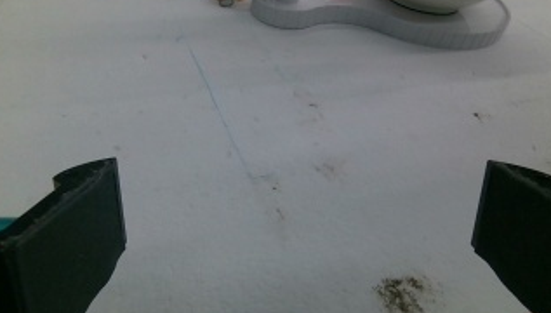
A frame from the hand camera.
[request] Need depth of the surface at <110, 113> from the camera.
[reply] roughly 8.4 inches
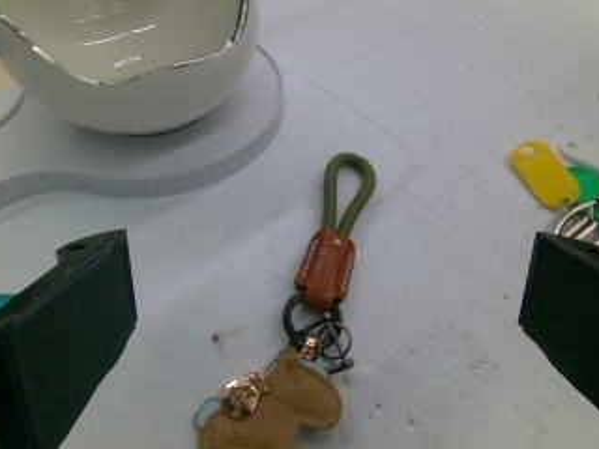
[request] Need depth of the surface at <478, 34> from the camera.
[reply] roughly 13.8 inches
